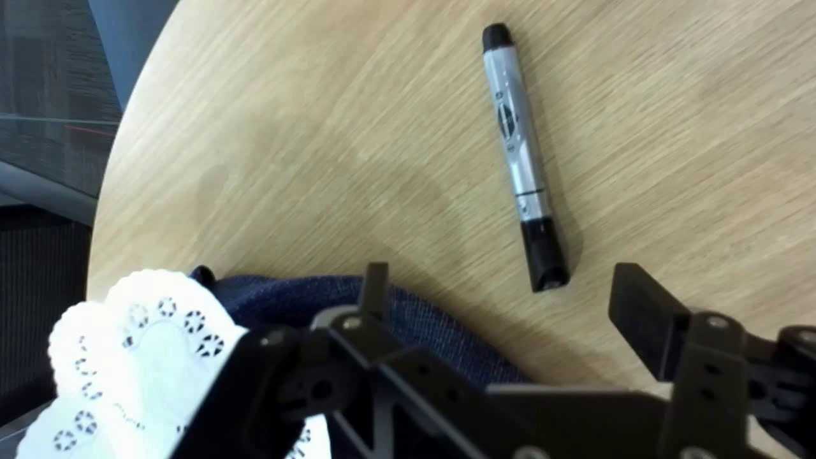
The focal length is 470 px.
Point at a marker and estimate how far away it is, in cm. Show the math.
Location: (508, 94)
Endpoints: (506, 159), (539, 152)
Span in pixels = √((539 − 506)² + (159 − 152)²) = 34 px
Real span ≈ 1.6 cm
Depth = focal length × real span ÷ span in pixels = 470 × 1.6 ÷ 34 = 22.1 cm
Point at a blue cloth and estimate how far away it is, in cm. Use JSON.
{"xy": [262, 300], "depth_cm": 25.2}
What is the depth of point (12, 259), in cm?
70.8
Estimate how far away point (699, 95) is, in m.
0.20
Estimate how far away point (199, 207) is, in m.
0.33
